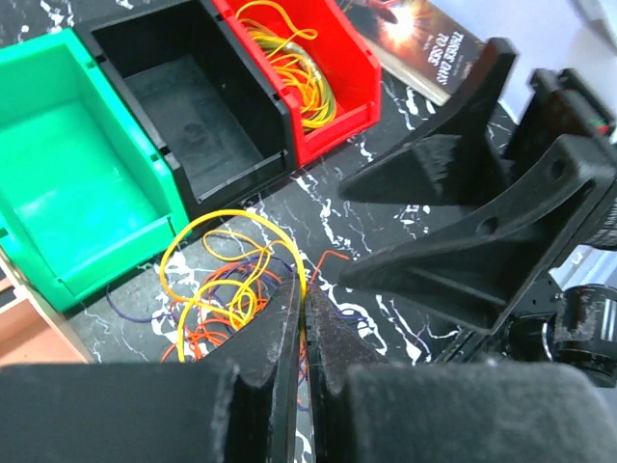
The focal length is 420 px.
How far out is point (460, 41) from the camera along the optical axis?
581 millimetres

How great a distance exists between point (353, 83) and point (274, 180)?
14.8 centimetres

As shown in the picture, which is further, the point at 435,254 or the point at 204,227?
the point at 204,227

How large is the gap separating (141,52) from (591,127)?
37.3 cm

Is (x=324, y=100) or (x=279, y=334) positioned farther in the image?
(x=324, y=100)

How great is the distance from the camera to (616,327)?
1.177ft

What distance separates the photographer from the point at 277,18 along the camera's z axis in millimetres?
459

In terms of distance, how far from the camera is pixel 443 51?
56.2 centimetres

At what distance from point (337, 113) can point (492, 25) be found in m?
0.293

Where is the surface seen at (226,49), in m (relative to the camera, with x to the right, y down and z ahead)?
(-0.075, -0.166, 0.381)

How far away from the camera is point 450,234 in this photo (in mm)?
180

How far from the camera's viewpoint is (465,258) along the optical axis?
0.189 metres

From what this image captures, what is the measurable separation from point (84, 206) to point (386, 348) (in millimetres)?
319

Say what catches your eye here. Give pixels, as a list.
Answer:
- yellow cable [228, 213]

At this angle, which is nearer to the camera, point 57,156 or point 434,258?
point 434,258

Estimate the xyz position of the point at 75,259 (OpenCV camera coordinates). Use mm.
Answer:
(-197, 24, 349)

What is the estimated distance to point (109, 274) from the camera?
326 mm

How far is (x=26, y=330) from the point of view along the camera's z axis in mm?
325
